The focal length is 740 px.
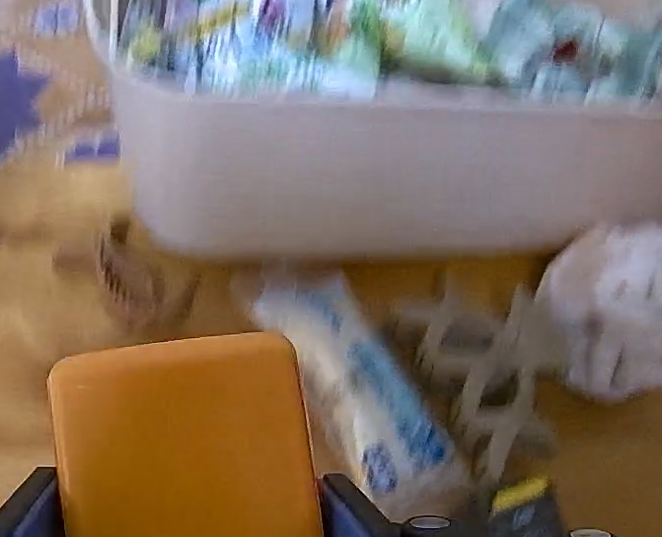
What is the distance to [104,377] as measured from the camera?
124 mm

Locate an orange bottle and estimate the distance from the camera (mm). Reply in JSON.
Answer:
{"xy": [186, 456], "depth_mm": 121}

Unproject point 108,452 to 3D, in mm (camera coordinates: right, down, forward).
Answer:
(-38, 32, 120)

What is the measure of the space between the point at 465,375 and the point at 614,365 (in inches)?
2.46

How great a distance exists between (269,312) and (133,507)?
0.190m

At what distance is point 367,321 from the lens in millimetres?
308

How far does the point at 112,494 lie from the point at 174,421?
0.017m

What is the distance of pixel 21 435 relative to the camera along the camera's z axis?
271 mm

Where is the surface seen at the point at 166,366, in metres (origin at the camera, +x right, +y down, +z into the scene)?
(-0.029, 0.017, 0.127)

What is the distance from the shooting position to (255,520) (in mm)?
119

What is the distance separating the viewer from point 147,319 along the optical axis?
305mm

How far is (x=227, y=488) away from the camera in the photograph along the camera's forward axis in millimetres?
121

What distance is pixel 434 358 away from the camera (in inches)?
11.69

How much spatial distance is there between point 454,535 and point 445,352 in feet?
0.663

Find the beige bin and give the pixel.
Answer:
(443, 180)

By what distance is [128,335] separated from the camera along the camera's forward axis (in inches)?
11.87
